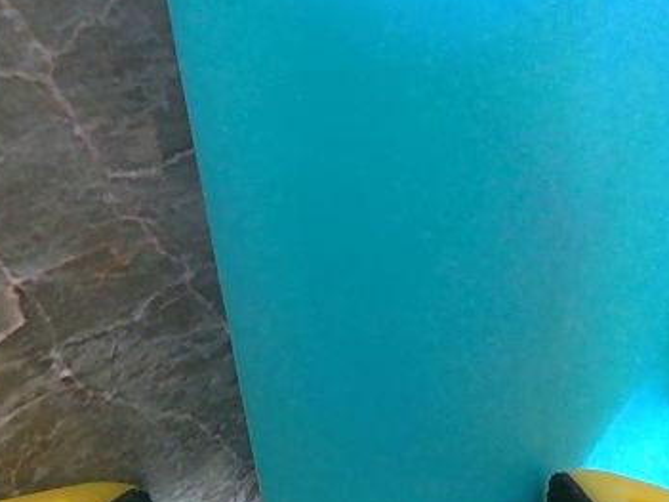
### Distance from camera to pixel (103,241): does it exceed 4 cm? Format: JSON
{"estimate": true}

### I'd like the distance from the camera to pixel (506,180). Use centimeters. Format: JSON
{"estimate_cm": 9.3}

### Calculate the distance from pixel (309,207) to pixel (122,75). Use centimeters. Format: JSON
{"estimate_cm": 2.5}

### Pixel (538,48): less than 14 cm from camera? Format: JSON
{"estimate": true}

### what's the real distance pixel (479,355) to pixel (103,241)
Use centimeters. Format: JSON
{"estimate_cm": 5.0}

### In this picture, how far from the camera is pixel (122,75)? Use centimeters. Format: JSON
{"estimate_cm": 7.6}

